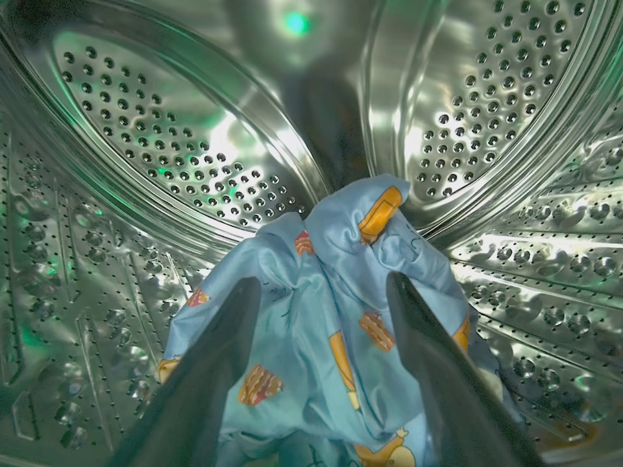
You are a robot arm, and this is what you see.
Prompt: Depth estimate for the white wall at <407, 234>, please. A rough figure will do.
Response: not found

Prompt: Estimate the distance from the camera to the point at <594, 209>. A rough figure will do.
Response: approximately 236 mm

Prompt: Locate the clothes with one point.
Response: <307, 338>

